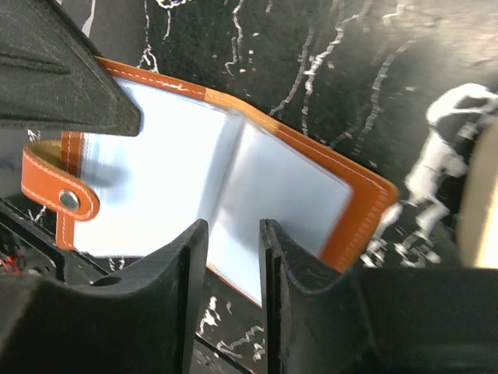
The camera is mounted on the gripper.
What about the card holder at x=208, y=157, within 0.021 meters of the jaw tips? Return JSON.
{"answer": false}

